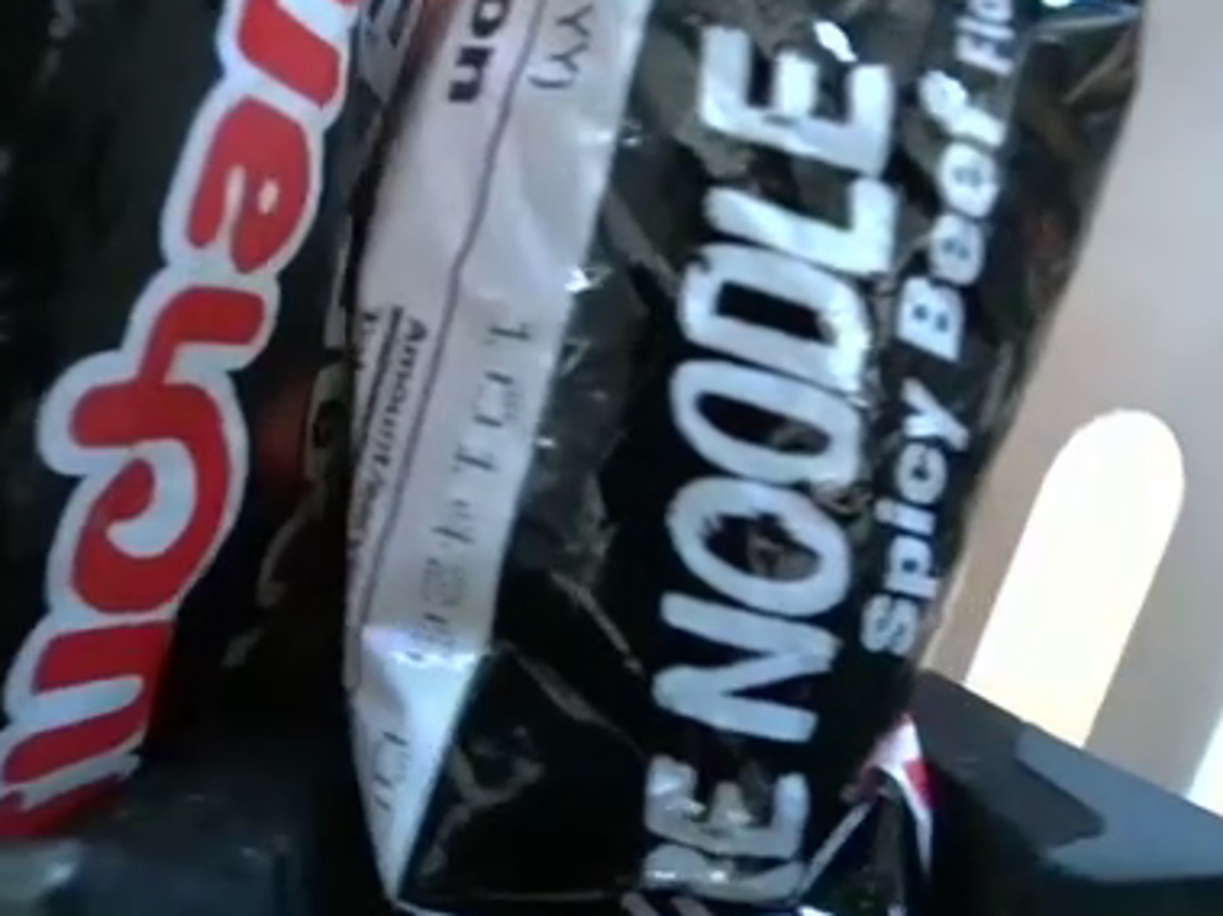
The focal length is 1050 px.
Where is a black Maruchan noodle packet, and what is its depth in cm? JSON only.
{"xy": [772, 98], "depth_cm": 5.4}
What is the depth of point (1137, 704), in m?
0.167
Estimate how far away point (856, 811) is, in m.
0.062
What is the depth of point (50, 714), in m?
0.063
